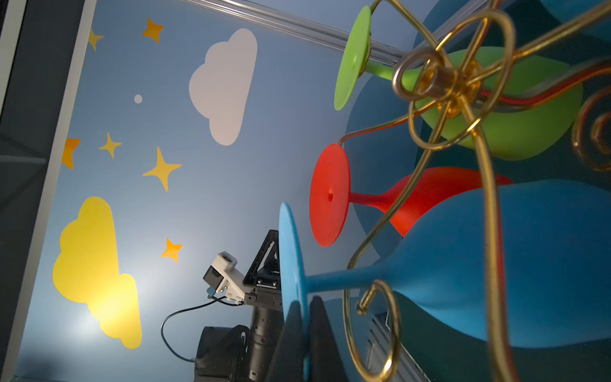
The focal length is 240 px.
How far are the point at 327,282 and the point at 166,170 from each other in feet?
2.22

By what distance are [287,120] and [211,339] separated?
526 mm

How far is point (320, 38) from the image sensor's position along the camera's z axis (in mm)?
660

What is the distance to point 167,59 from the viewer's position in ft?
2.04

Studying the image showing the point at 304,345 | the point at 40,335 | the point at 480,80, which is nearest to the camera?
the point at 304,345

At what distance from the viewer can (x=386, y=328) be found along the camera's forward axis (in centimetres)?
68.8

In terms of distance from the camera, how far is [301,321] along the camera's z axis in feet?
0.27

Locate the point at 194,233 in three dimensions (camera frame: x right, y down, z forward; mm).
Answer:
(-315, 109, 665)

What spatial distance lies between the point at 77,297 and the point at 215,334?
545 millimetres

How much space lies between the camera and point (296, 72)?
0.68 meters

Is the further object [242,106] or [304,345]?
[242,106]

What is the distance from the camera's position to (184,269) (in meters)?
0.67

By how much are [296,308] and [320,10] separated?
2.277 feet

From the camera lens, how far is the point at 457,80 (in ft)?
0.33

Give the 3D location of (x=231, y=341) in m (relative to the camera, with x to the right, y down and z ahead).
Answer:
(-0.109, 0.204, 0.353)

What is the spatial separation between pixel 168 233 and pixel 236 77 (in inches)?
17.94

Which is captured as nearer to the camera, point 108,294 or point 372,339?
point 108,294

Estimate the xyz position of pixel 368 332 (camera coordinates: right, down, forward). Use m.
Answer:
(0.196, 0.413, 0.768)

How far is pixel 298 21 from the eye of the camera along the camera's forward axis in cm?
63.3

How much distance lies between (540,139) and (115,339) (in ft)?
3.08

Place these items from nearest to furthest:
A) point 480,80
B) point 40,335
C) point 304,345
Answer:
point 304,345, point 480,80, point 40,335

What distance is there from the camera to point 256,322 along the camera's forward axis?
35.9 cm

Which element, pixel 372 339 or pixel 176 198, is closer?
pixel 176 198
